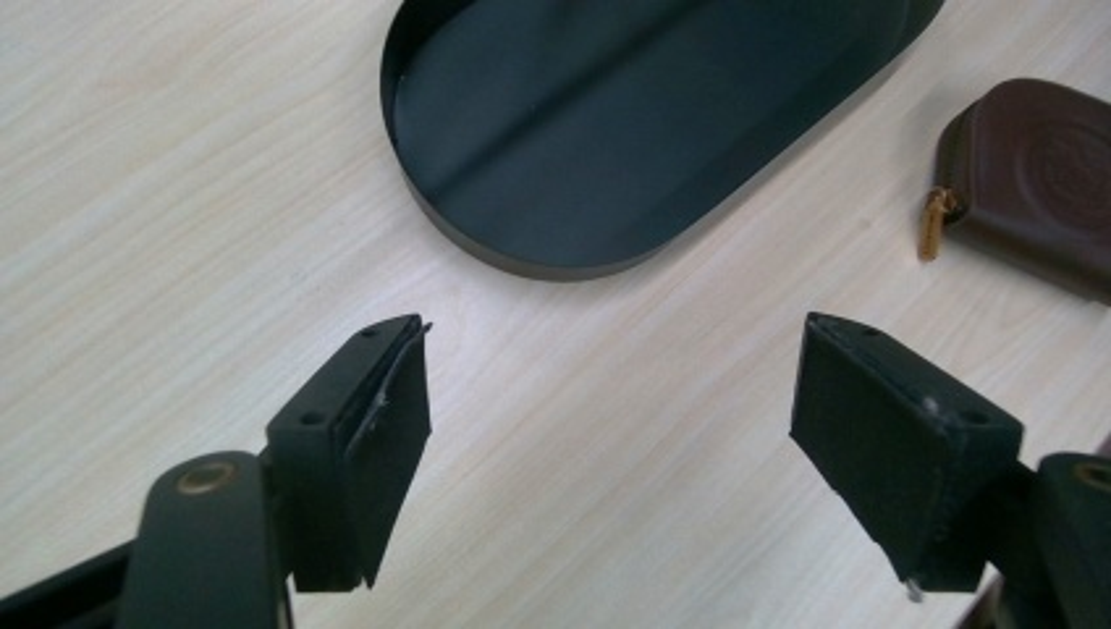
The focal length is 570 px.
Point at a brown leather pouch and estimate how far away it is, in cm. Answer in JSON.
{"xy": [1020, 197], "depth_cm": 25.0}
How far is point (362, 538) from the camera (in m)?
0.073
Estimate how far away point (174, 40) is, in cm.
25.0
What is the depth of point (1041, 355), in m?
0.270
